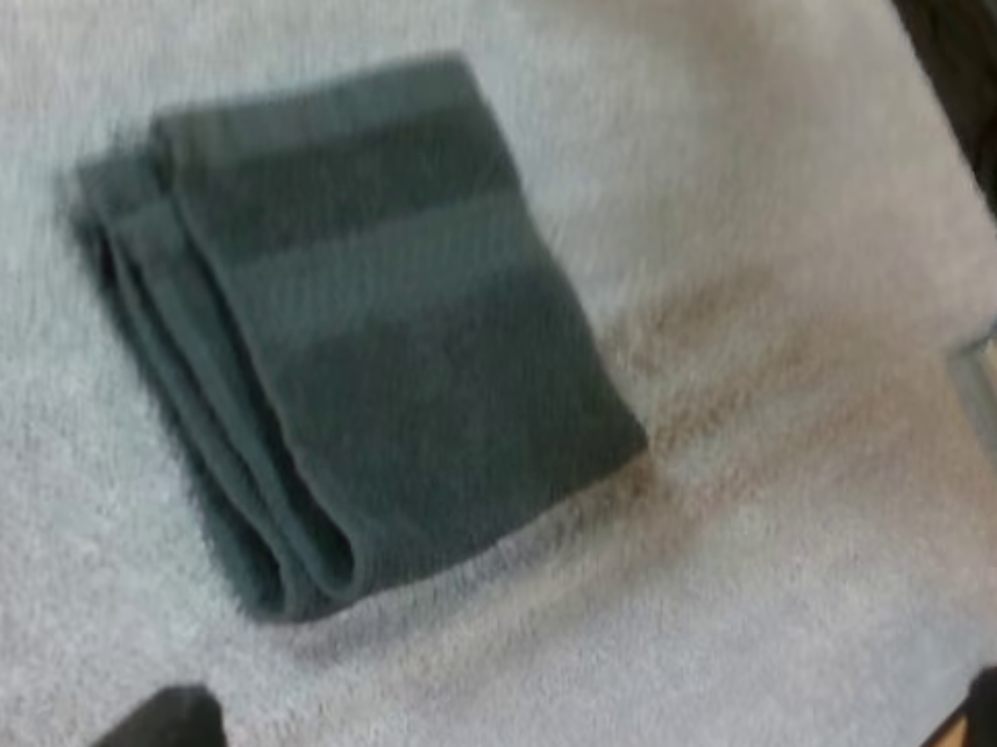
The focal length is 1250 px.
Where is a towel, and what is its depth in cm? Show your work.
Pixel: (358, 329)
Edge pixels: (244, 101), (462, 559)
Size in the image = sqrt((462 - 244)**2 + (559 - 101)**2) = 507 px
True size ~ 15.4 cm
Depth = focal length * true size / size in the image = 1250 * 15.4 / 507 = 38.0 cm
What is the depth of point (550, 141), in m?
0.464
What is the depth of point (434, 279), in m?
0.405
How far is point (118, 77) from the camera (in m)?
0.370
